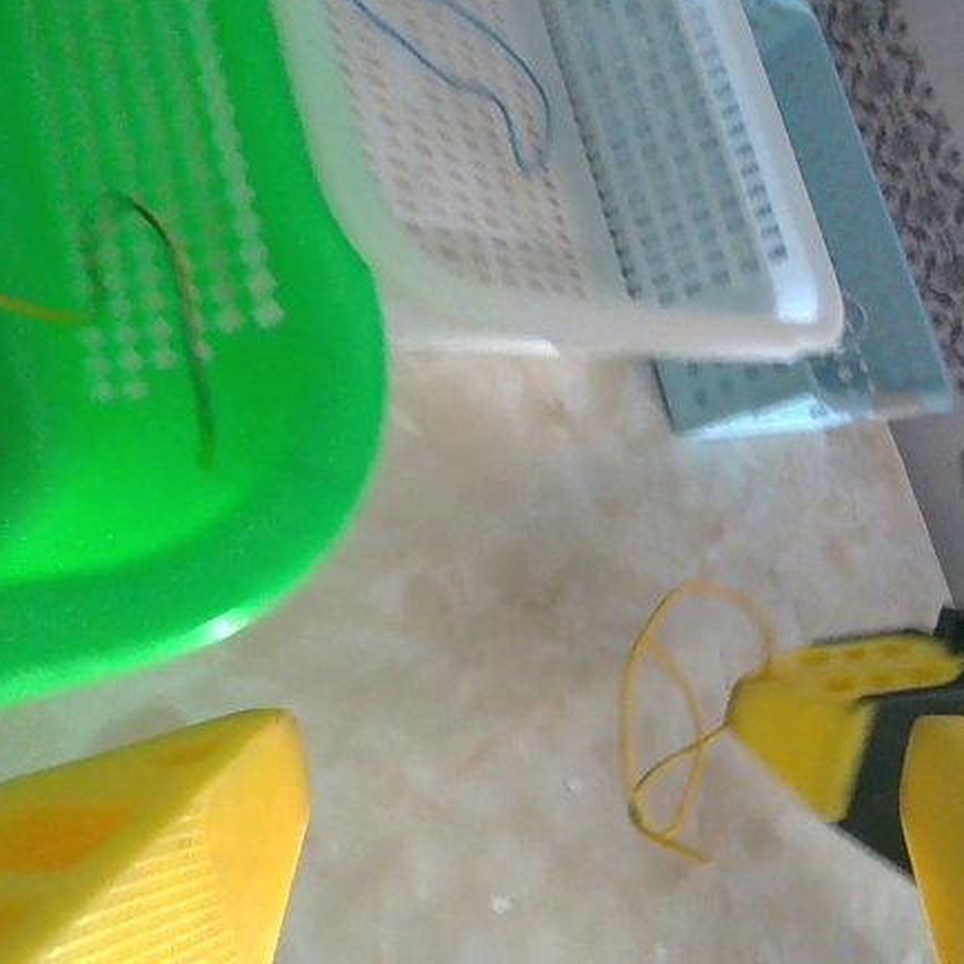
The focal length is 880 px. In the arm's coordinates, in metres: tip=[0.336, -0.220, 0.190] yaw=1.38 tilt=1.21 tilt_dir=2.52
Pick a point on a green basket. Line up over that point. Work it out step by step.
Green basket: at (136, 465)
Where the gripper would land: (20, 866)
Gap right in the image ≈ -0.015 m (as if seen from straight overhead; perspective puts the point's pixel right of the landing spot)
Gap up in the image ≈ 0.082 m
Image right, in the arm's axes = (cos(yaw), sin(yaw)) = (cos(1.38), sin(1.38)) = (0.190, 0.982)
Image up, in the arm's axes = (-sin(yaw), cos(yaw)) = (-0.982, 0.190)
Move = gap right · image right + gap up · image up = -0.015 · (0.190, 0.982) + 0.082 · (-0.982, 0.190) = (-0.083, 0.001) m
Target = tip + move = (0.336, -0.220) + (-0.083, 0.001) = (0.253, -0.219) m
Length of the move = √((-0.083)² + 0.001²) = 0.083 m
Lined up before the move (within 0.02 m)? 0.083 ≥ 0.02, so no
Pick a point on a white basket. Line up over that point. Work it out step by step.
White basket: at (665, 236)
Where the gripper would land: (20, 866)
Gap right in the image ≈ 0.172 m
Gap up in the image ≈ 0.284 m
Image right, in the arm's axes = (cos(yaw), sin(yaw)) = (cos(1.38), sin(1.38)) = (0.190, 0.982)
Image up, in the arm's axes = (-sin(yaw), cos(yaw)) = (-0.982, 0.190)
Move = gap right · image right + gap up · image up = 0.172 · (0.190, 0.982) + 0.284 · (-0.982, 0.190) = (-0.246, 0.223) m
Target = tip + move = (0.336, -0.220) + (-0.246, 0.223) = (0.090, 0.003) m
Length of the move = √((-0.246)² + 0.223²) = 0.332 m
Lined up before the move (within 0.02 m)? 0.332 ≥ 0.02, so no
